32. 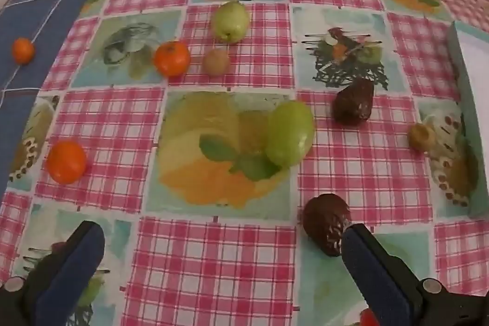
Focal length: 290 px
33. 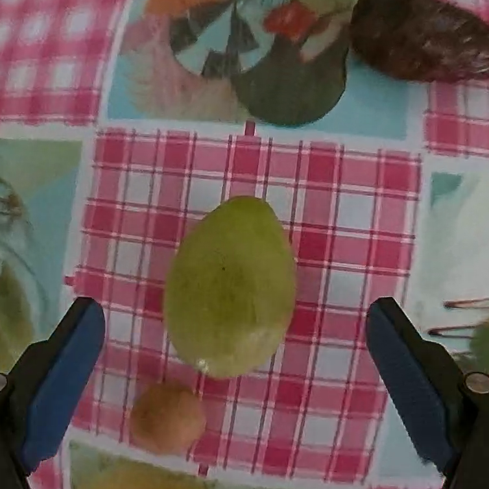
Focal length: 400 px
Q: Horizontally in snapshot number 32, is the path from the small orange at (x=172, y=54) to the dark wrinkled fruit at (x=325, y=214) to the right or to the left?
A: Right
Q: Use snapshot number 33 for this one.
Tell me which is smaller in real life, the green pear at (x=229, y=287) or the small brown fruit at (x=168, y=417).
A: The small brown fruit
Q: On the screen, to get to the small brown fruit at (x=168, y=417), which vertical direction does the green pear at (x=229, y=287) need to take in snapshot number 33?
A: Down
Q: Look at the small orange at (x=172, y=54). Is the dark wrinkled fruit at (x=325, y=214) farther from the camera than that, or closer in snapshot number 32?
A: Closer
